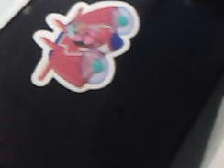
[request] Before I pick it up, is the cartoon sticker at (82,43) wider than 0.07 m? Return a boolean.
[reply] false
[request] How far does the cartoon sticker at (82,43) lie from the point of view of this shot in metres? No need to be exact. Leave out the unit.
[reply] 0.16
